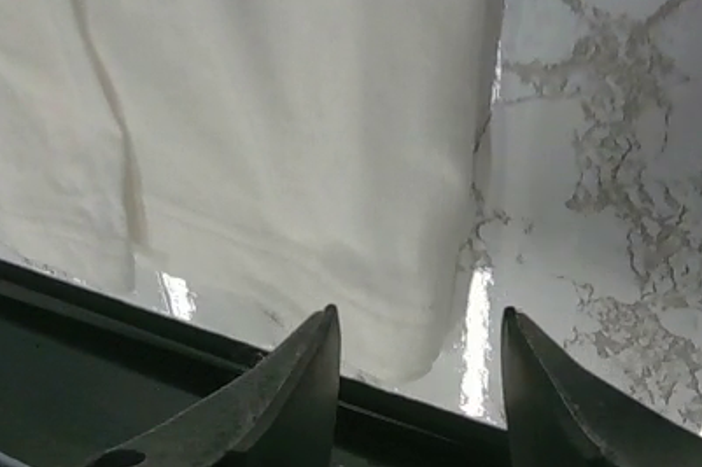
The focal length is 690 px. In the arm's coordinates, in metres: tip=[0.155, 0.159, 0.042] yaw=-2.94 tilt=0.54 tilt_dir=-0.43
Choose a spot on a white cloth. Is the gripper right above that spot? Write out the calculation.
White cloth: pixel (179, 35)
Where the gripper would land: (477, 248)
Offset right in the picture ~ -0.085 m
Offset up in the picture ~ 0.045 m
Picture right, in the arm's axes = (cos(yaw), sin(yaw)) = (cos(-2.94), sin(-2.94)) = (-0.980, -0.200)
Picture up, in the arm's axes = (-sin(yaw), cos(yaw)) = (0.200, -0.980)
Move = offset right * picture right + offset up * picture up = -0.085 * (-0.980, -0.200) + 0.045 * (0.200, -0.980) = (0.092, -0.027) m
Goal = tip + move = (0.155, 0.159) + (0.092, -0.027) = (0.247, 0.132) m
Distance to move = sqrt(0.092**2 + (-0.027)**2) = 0.096 m
Lined up (within 0.02 m)? 0.096 >= 0.02, so no
